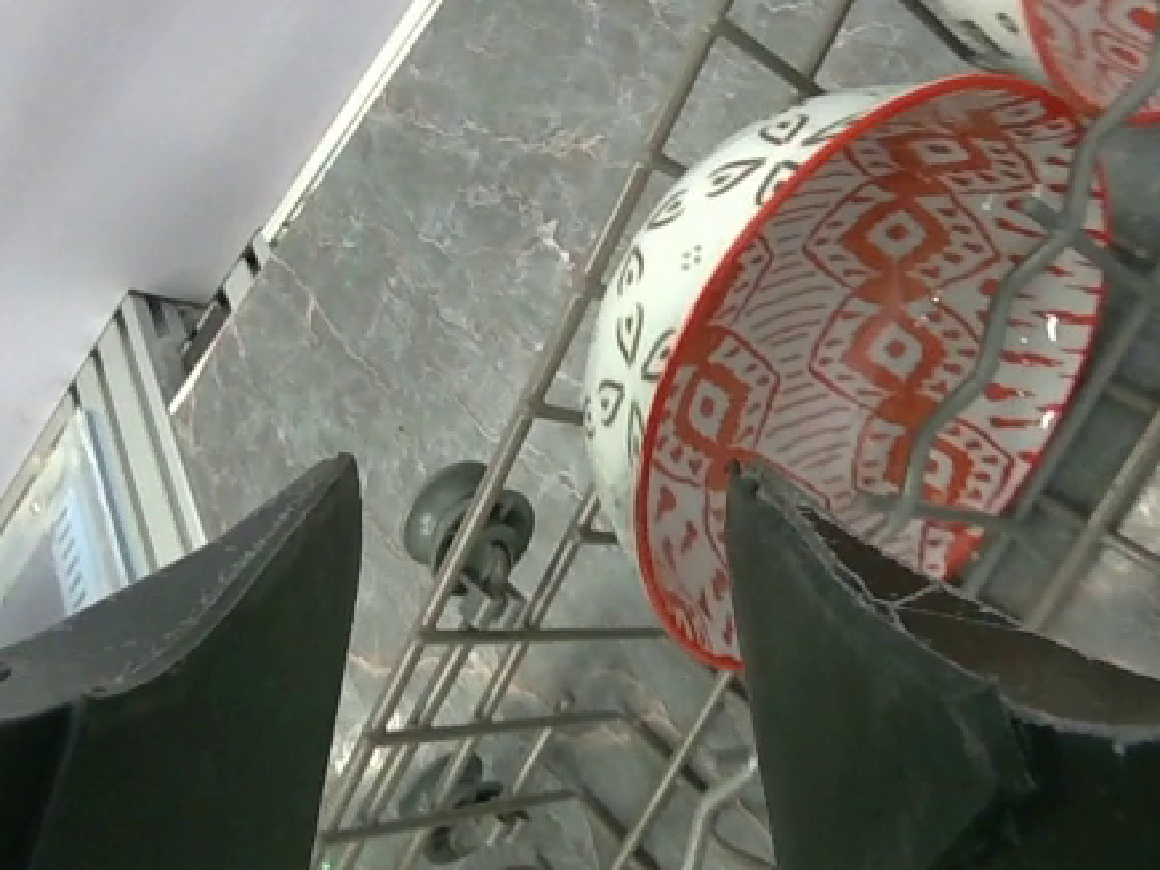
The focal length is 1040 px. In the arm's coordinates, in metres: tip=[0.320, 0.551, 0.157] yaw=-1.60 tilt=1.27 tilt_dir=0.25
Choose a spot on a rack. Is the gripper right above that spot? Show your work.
Rack: pixel (1118, 557)
Where the gripper would land: (624, 508)
Offset right in the picture ≈ 0.045 m
Offset up in the picture ≈ -0.002 m
Picture right, in the arm's axes = (cos(yaw), sin(yaw)) = (cos(-1.60), sin(-1.60)) = (-0.029, -1.000)
Picture up, in the arm's axes = (-sin(yaw), cos(yaw)) = (1.000, -0.029)
Move = offset right × picture right + offset up × picture up = 0.045 × (-0.029, -1.000) + (-0.002) × (1.000, -0.029) = (-0.003, -0.045) m
Target = tip + move = (0.320, 0.551) + (-0.003, -0.045) = (0.317, 0.506) m
Distance to move = √((-0.003)² + (-0.045)²) = 0.045 m
Lined up (within 0.02 m)? 0.045 ≥ 0.02, so no
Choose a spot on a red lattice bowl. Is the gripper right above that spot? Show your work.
Red lattice bowl: pixel (834, 325)
Where the gripper would land: (624, 508)
Offset right in the picture ≈ 0.014 m
Offset up in the picture ≈ 0.040 m
Picture right, in the arm's axes = (cos(yaw), sin(yaw)) = (cos(-1.60), sin(-1.60)) = (-0.029, -1.000)
Picture up, in the arm's axes = (-sin(yaw), cos(yaw)) = (1.000, -0.029)
Move = offset right × picture right + offset up × picture up = 0.014 × (-0.029, -1.000) + 0.040 × (1.000, -0.029) = (0.040, -0.015) m
Target = tip + move = (0.320, 0.551) + (0.040, -0.015) = (0.360, 0.536) m
Distance to move = √(0.040² + (-0.015)²) = 0.043 m
Lined up (within 0.02 m)? 0.043 ≥ 0.02, so no
